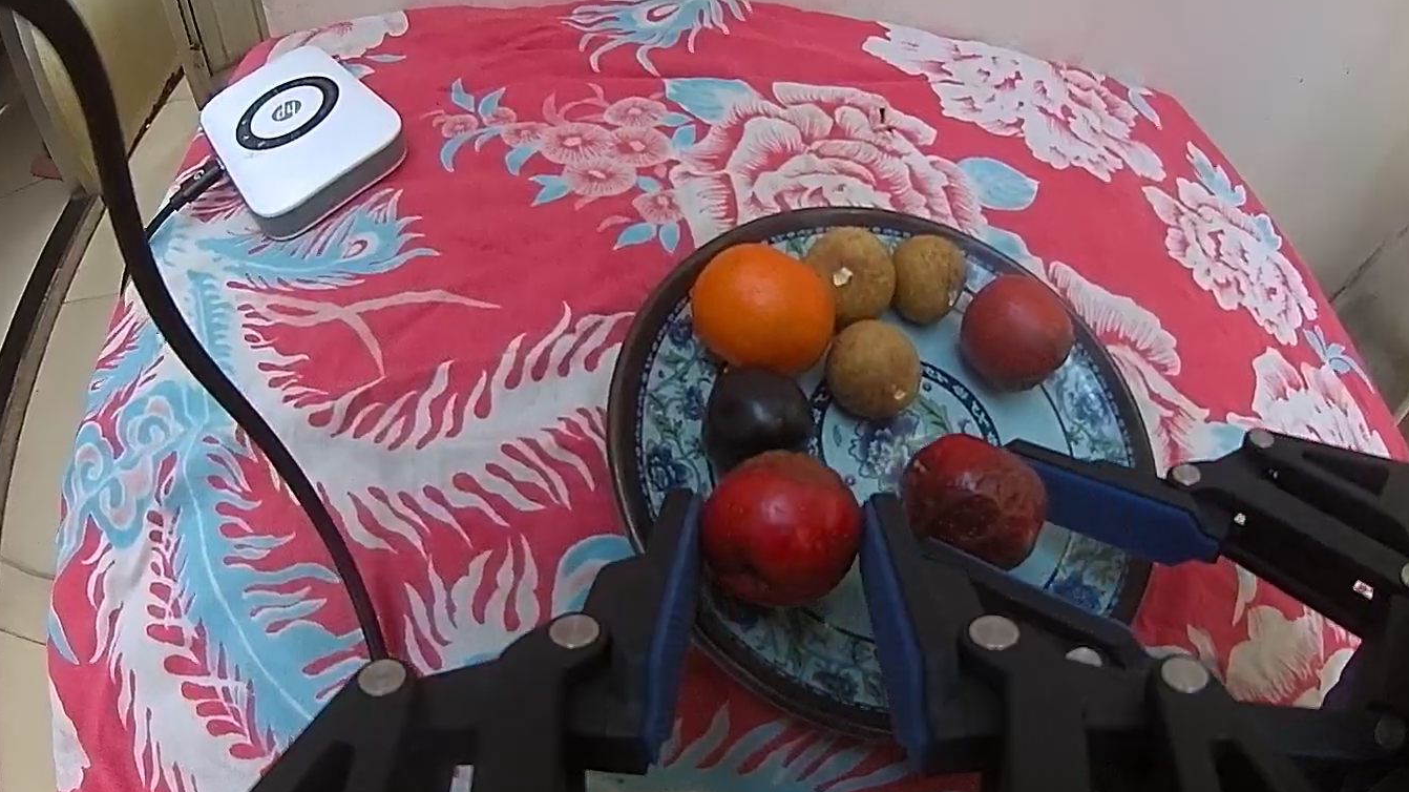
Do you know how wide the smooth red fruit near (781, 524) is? 2.8 cm
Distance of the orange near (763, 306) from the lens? 14.2 cm
